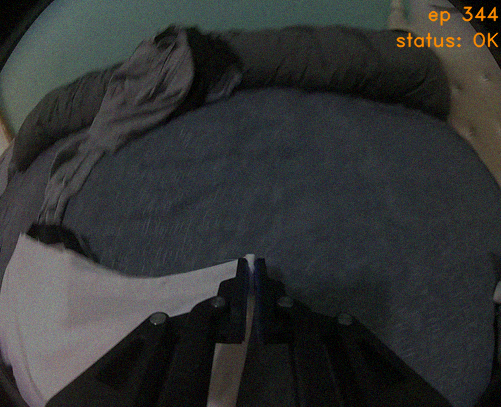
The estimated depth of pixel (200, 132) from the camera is 28.8 centimetres.
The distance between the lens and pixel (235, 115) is 31.7 centimetres.
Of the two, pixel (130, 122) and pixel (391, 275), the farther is pixel (130, 122).
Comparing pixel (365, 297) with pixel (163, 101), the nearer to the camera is pixel (365, 297).
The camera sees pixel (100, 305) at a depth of 11.9 centimetres.
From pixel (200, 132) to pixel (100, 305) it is 27.9 centimetres.
